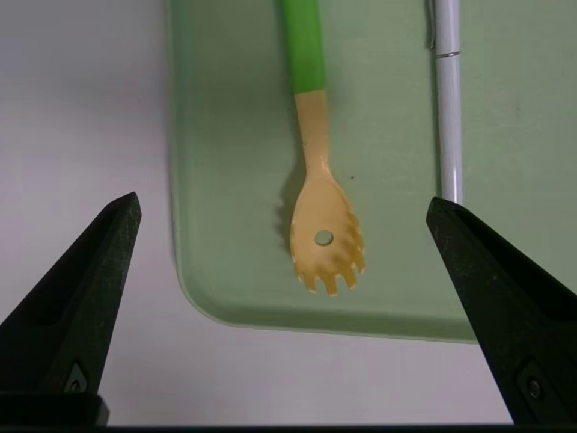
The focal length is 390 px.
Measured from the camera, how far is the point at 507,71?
181mm

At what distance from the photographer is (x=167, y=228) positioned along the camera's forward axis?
20.8 cm

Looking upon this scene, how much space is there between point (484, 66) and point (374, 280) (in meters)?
0.116

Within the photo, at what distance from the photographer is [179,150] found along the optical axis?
191mm

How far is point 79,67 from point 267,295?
15.3cm

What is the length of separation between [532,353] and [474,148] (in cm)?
13.2

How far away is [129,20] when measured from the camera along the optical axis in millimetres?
171

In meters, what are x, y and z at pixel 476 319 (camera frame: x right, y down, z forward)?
(0.047, 0.026, 0.102)

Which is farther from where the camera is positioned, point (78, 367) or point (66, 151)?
point (66, 151)

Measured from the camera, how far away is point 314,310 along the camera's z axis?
0.225 meters

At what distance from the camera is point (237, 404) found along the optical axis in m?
0.253

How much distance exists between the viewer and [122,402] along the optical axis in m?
0.253

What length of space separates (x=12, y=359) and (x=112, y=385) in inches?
8.54

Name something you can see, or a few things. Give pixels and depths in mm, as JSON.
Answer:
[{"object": "yellow pasta spoon", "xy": [324, 240], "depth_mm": 206}]

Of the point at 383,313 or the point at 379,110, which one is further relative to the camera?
the point at 383,313

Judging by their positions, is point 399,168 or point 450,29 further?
point 399,168

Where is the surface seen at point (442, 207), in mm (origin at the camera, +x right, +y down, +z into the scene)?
(45, -3, 119)

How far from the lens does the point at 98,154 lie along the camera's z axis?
19.2 centimetres
